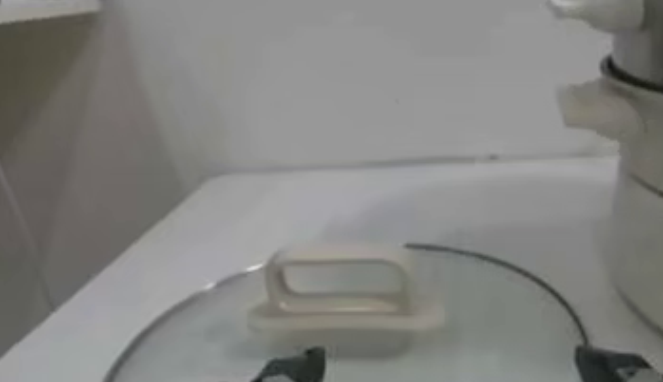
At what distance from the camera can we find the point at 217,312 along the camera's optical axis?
1.482 feet

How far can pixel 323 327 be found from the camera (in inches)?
14.56

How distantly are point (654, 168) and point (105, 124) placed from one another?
0.660 metres

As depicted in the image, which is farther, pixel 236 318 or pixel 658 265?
pixel 236 318

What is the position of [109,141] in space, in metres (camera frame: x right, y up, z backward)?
(-0.268, 0.060, -0.811)

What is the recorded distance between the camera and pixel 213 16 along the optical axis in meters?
0.727

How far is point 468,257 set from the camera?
48.0 centimetres

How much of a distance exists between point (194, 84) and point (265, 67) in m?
0.089

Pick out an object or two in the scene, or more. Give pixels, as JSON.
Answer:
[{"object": "glass lid", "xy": [348, 286]}]

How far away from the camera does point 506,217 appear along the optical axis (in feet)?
1.799

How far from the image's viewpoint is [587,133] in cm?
66.7

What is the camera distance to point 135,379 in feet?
1.272

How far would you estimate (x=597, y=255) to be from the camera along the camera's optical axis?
1.493 feet

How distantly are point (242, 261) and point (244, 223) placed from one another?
0.278 ft

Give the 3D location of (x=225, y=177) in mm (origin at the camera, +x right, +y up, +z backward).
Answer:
(-121, 15, -759)

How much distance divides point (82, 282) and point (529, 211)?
2.051 ft

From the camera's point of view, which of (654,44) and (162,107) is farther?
(162,107)

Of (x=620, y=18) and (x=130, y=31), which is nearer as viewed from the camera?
(x=620, y=18)
